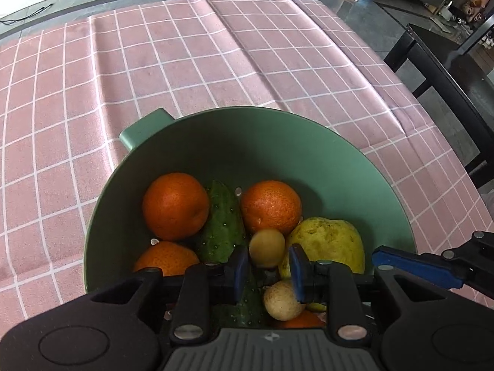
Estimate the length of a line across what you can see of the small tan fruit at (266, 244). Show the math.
Real size ≈ 2.6 cm
Endpoints: (266, 229), (266, 267)
Apparent size = 267 - 229 = 38 px
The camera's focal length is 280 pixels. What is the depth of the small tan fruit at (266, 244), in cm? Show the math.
Distance = focal length · real size / apparent size = 280 · 2.6 / 38 = 19.2 cm
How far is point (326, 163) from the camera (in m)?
0.205
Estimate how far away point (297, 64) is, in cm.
34.8
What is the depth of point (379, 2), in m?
1.861
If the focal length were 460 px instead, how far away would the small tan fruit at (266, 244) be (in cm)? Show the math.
Distance = focal length · real size / apparent size = 460 · 2.6 / 38 = 31.5 cm
